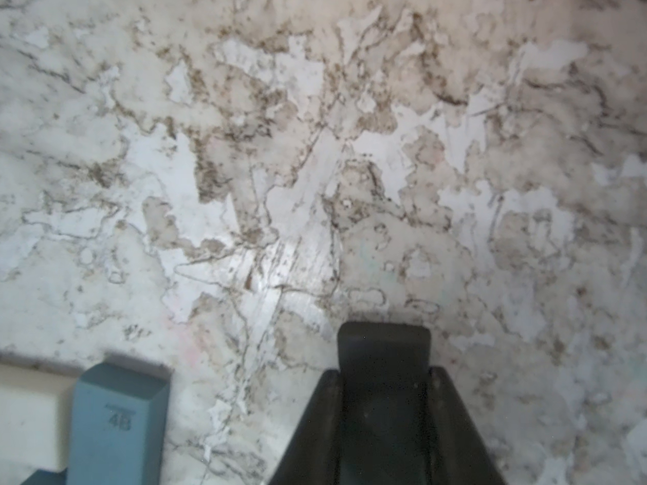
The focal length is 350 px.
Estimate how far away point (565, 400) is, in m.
0.096
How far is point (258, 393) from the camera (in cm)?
10.6
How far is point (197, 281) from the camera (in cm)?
10.4
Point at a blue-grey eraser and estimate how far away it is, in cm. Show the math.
Pixel: (121, 398)
Edge pixels: (71, 432), (163, 439)
Size in pixels = sqrt((163 - 71)^2 + (439 - 432)^2) = 92 px
True size: about 2.7 cm
Depth = focal length * true size / size in pixels = 350 * 2.7 / 92 = 10.3 cm
